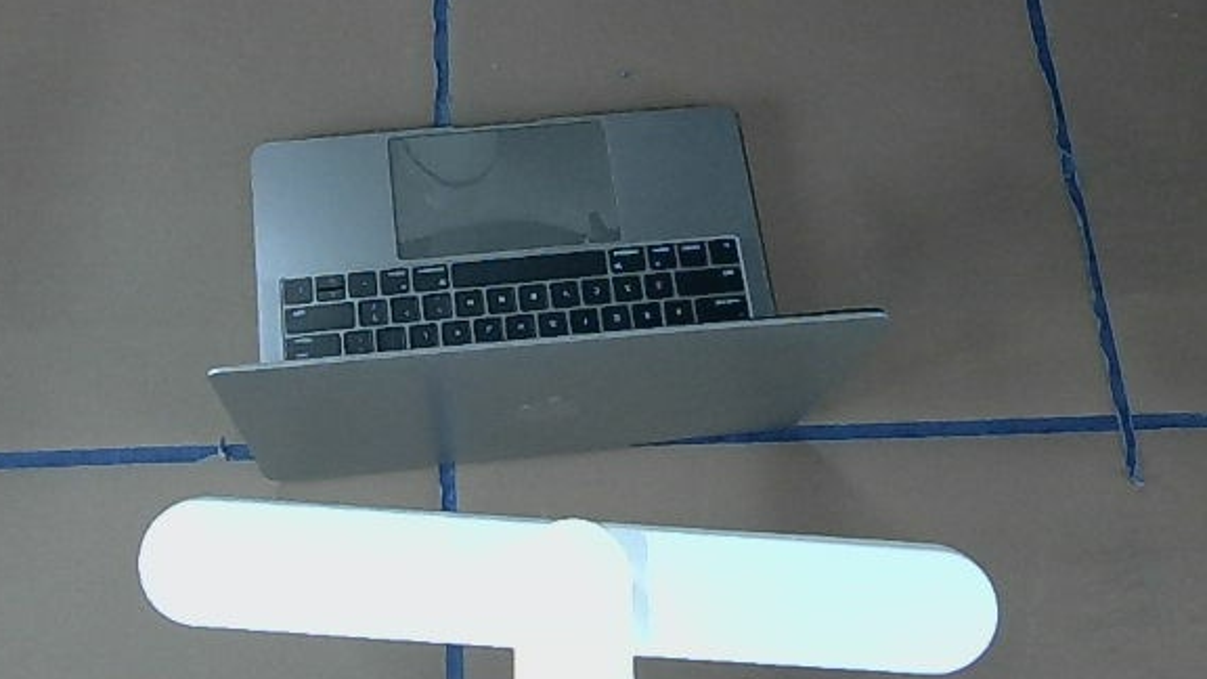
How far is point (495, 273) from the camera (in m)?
0.875
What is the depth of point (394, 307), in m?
0.857
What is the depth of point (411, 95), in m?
0.928
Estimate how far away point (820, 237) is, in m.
0.902
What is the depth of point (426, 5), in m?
0.960
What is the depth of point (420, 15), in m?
0.959
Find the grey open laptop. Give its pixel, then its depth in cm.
(374, 323), 85.2 cm
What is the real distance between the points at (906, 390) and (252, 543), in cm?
49.9
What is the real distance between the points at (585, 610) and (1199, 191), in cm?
63.8
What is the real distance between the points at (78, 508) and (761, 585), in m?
0.478
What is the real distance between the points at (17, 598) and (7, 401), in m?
0.116
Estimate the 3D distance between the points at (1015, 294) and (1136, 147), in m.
0.143
